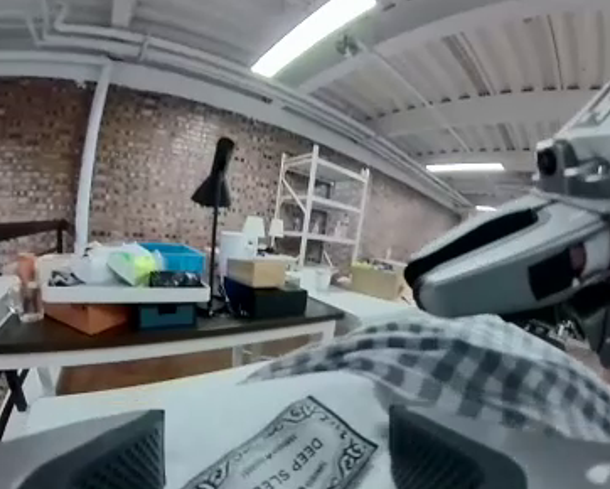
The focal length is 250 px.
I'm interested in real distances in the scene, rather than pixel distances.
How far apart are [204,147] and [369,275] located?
237.4cm

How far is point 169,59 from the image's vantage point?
2.021 metres

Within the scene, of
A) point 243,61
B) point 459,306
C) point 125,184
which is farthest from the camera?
point 243,61

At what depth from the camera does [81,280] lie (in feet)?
1.557

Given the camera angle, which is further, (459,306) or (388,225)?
(388,225)

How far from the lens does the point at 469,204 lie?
217.29 inches

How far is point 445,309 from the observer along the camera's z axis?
0.425 feet

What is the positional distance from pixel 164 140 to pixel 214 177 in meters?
2.236

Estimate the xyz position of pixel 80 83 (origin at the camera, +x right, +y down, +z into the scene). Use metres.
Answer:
(-2.102, -1.681, 1.793)

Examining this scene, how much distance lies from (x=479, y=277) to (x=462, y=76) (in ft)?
11.214

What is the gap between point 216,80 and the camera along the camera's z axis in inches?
102.51

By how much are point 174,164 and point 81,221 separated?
1094 mm

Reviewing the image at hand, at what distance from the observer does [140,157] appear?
7.418 ft

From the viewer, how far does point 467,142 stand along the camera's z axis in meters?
3.922

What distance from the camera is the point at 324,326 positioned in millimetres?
856

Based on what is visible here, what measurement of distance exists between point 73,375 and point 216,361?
1028 millimetres

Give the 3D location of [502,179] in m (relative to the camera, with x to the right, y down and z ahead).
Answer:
(3.999, -1.428, 4.576)

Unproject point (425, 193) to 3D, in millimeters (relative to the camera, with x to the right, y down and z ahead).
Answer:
(2643, -1175, 5464)

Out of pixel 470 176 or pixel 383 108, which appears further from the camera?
pixel 470 176

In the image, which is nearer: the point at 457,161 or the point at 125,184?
the point at 125,184

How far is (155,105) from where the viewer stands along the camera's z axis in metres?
2.301

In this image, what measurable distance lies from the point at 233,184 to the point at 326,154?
5.063ft

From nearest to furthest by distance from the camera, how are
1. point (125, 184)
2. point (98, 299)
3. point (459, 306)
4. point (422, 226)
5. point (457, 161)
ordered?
point (459, 306) < point (98, 299) < point (125, 184) < point (457, 161) < point (422, 226)
